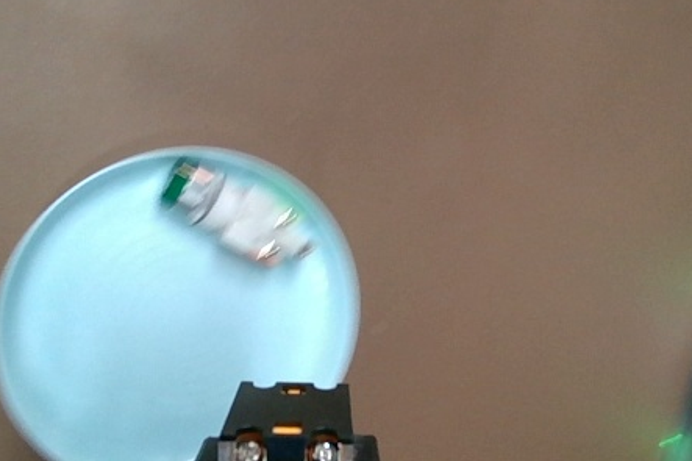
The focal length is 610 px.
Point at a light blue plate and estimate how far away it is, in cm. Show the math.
Position in the image: (130, 325)
Edges: (10, 414), (324, 206)
Apparent size = sqrt((324 - 10)**2 + (414 - 206)**2) = 377 px
Physical size ~ 18.9 cm
Distance from the camera = focal length * physical size / apparent size = 610 * 18.9 / 377 = 30.6 cm
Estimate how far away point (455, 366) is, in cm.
40.6
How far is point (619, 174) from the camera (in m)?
0.437
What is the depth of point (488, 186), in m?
0.394
